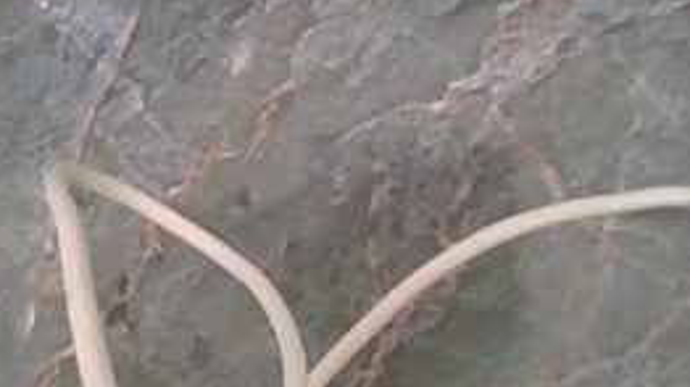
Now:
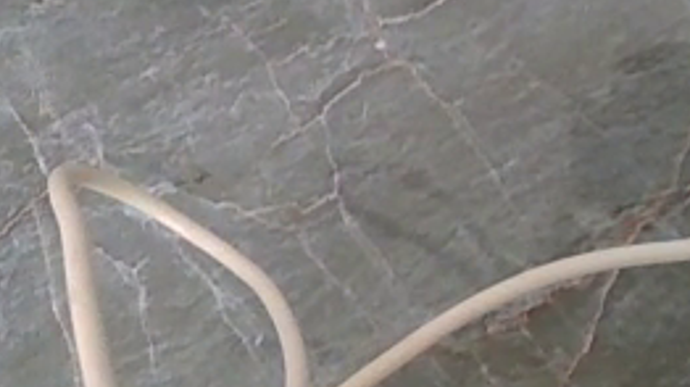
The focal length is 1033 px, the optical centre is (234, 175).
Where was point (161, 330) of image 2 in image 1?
out of view
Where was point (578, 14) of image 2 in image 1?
out of view
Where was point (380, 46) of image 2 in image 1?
out of view
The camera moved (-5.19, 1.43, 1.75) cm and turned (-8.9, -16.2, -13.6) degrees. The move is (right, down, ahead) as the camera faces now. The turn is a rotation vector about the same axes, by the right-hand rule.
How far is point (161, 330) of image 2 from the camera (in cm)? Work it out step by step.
Same point in image 1: out of view, so can't triangulate
Depth by eye ≈ 12.6 cm
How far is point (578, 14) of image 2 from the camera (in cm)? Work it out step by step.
Same point in image 1: out of view, so can't triangulate
Depth by eye ≈ 10.6 cm
